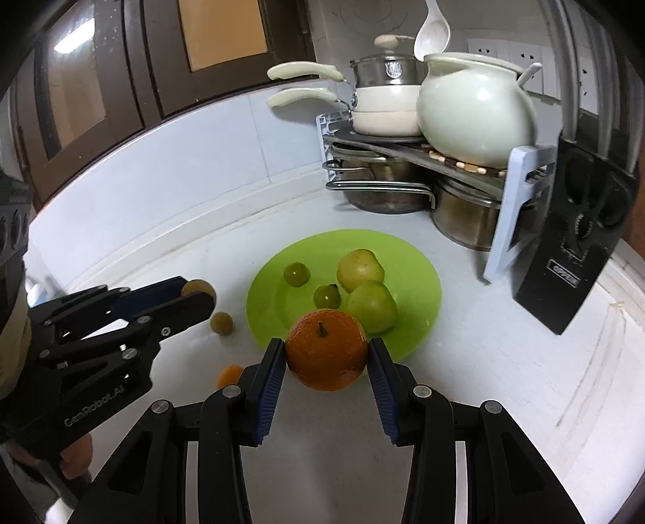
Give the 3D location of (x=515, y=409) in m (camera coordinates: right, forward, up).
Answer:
(0.172, 0.152, -0.120)

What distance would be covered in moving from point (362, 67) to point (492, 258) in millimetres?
348

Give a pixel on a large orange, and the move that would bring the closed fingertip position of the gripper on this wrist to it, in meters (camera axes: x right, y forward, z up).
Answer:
[325, 349], offset (-0.001, -0.026, 0.006)

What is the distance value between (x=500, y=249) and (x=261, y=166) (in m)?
0.45

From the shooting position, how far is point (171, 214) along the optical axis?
42.3 cm

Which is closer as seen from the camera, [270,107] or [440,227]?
[440,227]

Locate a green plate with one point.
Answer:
(415, 258)

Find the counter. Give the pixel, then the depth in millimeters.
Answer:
[178, 383], 226 millimeters

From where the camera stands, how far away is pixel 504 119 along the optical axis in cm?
15.7

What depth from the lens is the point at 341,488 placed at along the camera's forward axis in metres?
0.14

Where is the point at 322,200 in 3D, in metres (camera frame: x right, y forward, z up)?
(-0.008, 0.493, 0.156)

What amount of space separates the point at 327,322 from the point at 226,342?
201 millimetres

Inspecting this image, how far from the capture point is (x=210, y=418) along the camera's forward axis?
0.200 ft

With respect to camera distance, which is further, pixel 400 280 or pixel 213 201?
pixel 213 201

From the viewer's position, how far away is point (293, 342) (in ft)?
0.36

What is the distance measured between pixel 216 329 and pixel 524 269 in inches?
16.28

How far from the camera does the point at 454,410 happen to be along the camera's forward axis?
0.227ft

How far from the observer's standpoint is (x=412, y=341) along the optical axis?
0.21 m

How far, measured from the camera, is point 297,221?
44.5cm

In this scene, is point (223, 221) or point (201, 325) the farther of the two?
point (223, 221)
